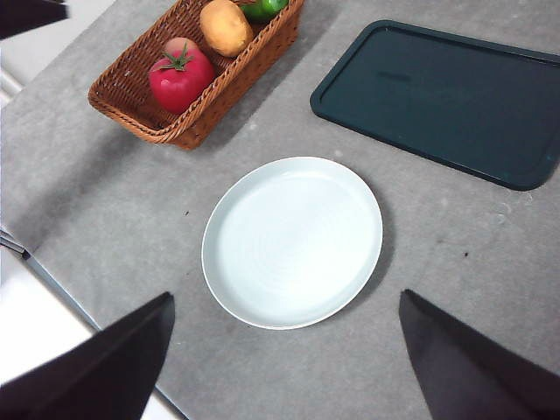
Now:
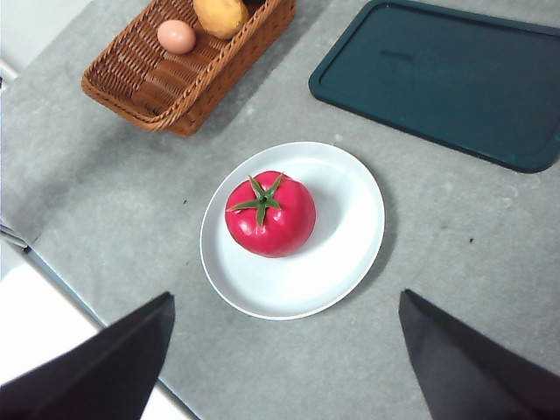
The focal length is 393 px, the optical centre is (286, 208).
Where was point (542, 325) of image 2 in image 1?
[535, 337]
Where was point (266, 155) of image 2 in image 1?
[268, 168]
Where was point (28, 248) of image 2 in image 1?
[26, 254]
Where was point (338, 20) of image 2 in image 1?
[338, 42]
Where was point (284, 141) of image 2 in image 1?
[286, 156]
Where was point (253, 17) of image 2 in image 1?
[257, 37]
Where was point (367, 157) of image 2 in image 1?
[366, 173]
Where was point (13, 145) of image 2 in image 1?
[17, 155]
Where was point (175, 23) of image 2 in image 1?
[181, 40]
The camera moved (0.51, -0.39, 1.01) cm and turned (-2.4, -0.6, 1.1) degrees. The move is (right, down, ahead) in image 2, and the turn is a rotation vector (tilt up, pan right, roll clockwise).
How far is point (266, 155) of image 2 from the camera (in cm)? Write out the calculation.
In image 1: (268, 168)
Lens distortion: small
Corrected for the turn = (268, 168) rotated by (2.4, 0.6, -1.1) degrees = (271, 152)
Parallax in x = 271 - 266 = 5 px, too small to triangulate
Depth ~ 42.3 cm
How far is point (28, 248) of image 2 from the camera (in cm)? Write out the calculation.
In image 1: (26, 254)
Lens distortion: small
Corrected for the turn = (26, 254) rotated by (2.4, 0.6, -1.1) degrees = (34, 242)
Parallax in x = 34 - 28 = 6 px, too small to triangulate
Depth ~ 50.2 cm
